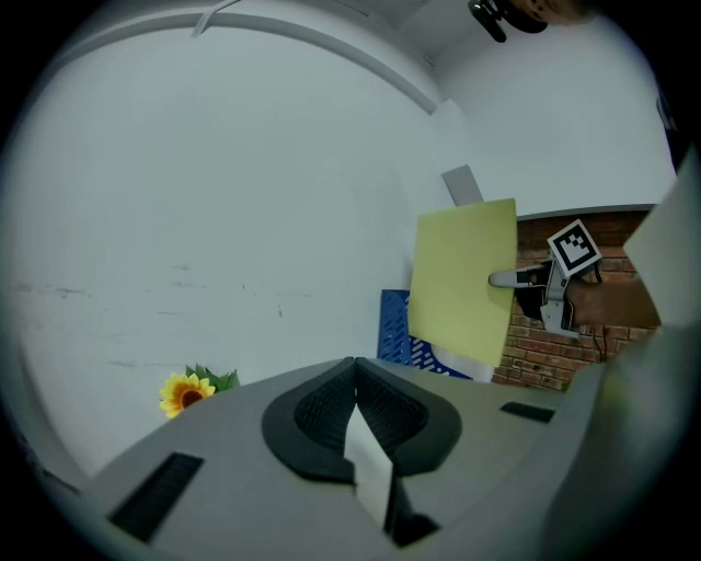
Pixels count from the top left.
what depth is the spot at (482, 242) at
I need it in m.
0.266
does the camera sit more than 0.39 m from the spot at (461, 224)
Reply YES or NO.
NO
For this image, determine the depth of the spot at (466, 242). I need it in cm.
28.9
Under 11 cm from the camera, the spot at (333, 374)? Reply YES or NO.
YES
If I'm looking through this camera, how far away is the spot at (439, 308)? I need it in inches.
13.2
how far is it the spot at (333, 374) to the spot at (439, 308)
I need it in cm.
32.4
